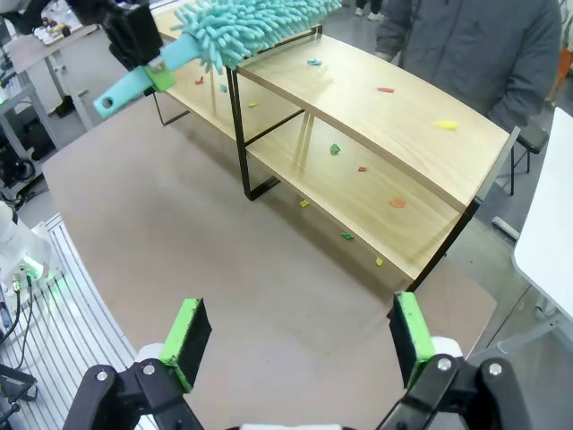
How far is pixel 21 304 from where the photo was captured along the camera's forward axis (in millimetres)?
687

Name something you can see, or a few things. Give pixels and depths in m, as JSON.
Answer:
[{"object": "table", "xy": [179, 224], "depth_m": 0.704}]

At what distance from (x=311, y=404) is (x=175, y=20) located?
83.9 cm

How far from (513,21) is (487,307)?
2.132 ft

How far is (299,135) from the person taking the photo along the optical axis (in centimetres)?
63.9

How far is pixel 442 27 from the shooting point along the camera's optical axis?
0.642 metres

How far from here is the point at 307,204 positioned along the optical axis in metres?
0.738

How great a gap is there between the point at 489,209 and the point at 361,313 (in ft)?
5.648

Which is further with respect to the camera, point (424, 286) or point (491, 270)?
point (491, 270)

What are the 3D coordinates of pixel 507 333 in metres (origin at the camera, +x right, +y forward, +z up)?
(1.157, 1.349, -0.591)

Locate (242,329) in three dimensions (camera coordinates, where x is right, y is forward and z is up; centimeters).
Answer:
(-8.4, 57.4, -20.0)

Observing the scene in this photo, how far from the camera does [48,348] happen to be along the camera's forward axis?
0.643m

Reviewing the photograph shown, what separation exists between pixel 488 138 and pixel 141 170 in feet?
2.594

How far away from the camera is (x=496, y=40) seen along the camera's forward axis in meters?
0.561

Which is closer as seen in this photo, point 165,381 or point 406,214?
point 165,381

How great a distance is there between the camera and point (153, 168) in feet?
2.635

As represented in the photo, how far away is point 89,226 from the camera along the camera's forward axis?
0.698 metres

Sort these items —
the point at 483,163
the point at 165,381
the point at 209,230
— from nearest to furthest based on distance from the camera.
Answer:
the point at 165,381 < the point at 483,163 < the point at 209,230
